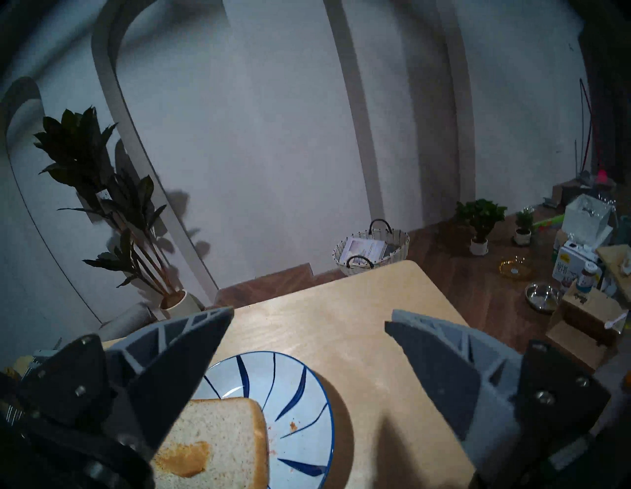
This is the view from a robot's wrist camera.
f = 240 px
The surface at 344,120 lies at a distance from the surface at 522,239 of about 4.3 ft.
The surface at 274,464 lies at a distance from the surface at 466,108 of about 6.2 ft.
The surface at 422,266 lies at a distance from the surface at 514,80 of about 4.6 ft.
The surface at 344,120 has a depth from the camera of 4.3 ft.
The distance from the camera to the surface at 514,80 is 4.1 ft.
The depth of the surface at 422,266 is 4.9 ft.
